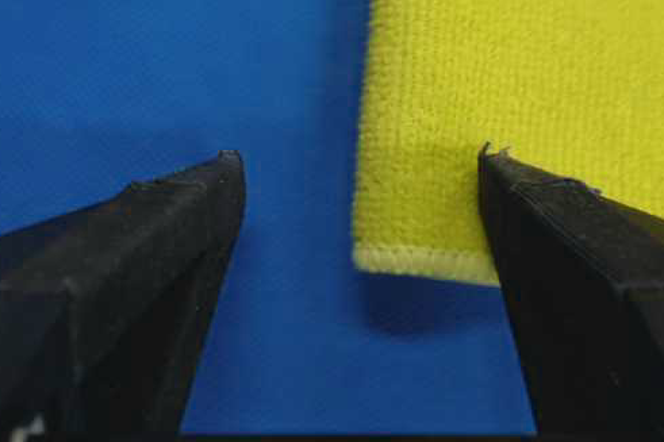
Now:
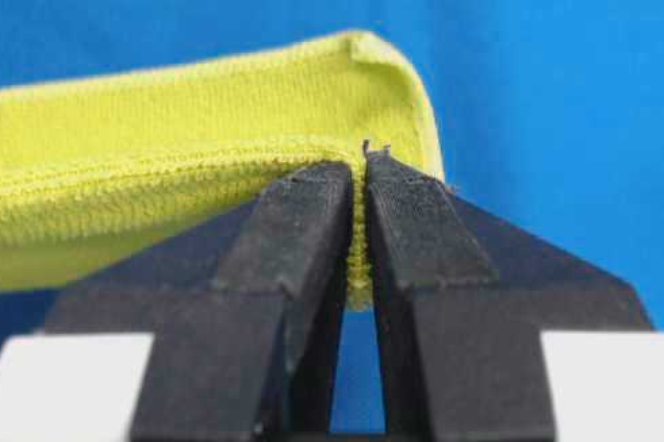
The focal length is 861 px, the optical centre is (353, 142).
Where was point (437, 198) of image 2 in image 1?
on the gripper
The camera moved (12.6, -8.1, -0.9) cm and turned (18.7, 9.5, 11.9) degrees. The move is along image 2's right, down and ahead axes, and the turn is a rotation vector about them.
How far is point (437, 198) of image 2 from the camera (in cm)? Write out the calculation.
Match in image 1: it moves with the camera, so can't triangulate
Depth by eye ≈ 11.7 cm
